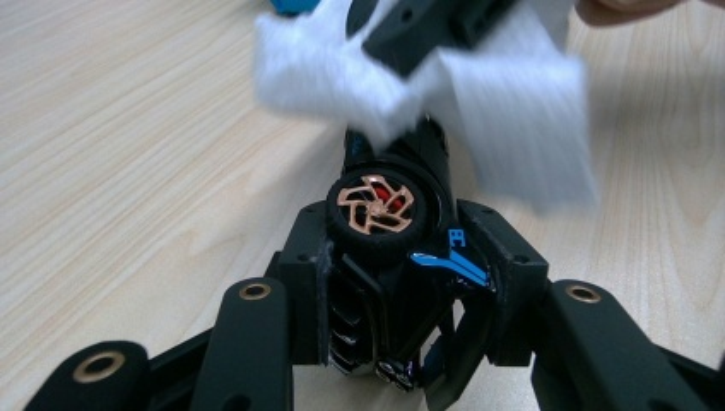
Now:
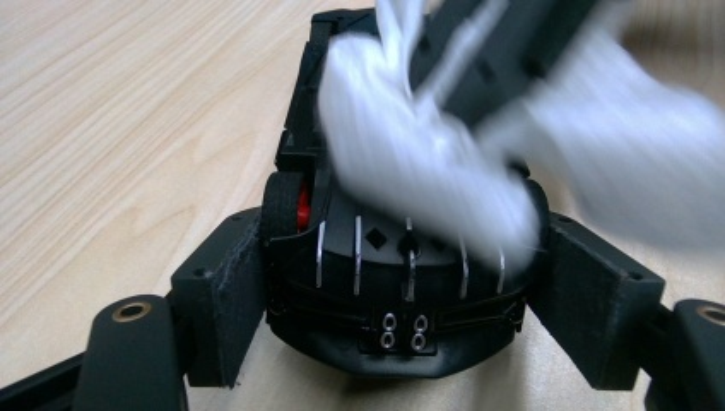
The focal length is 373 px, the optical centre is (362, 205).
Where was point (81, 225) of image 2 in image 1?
[143, 242]
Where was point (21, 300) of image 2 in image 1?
[89, 305]
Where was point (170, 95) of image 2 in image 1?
[225, 132]
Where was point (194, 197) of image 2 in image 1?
[244, 227]
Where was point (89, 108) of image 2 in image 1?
[153, 138]
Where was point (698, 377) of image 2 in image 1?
on the gripper
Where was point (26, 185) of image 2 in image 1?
[96, 203]
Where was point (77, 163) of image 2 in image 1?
[141, 187]
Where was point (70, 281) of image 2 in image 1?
[132, 293]
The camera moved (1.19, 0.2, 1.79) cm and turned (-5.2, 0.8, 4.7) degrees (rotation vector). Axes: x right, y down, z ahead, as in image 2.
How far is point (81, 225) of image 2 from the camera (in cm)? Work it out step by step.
In image 1: (143, 242)
Lens distortion: small
Without the rotation = (143, 242) rotated by (5.2, -0.8, -4.7) degrees = (140, 226)
Disparity in x = 140 - 81 = 59 px
Pixels from centre = 140 - 362 = -222 px
Depth = (focal length * move right - pixels from centre * move ahead) / disparity = (373 * 1.19 - (-222) * 1.79) / 59 = (443.87 - (-397.38)) / 59 = 841.25 / 59 = 14.3 cm
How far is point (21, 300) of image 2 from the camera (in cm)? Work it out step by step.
In image 1: (89, 305)
Lens distortion: small
Without the rotation = (89, 305) rotated by (5.2, -0.8, -4.7) degrees = (95, 292)
Disparity in x = 95 - 21 = 74 px
Pixels from centre = 95 - 362 = -267 px
Depth = (focal length * move right - pixels from centre * move ahead) / disparity = (373 * 1.19 - (-267) * 1.79) / 74 = (443.87 - (-477.93)) / 74 = 921.8 / 74 = 12.5 cm
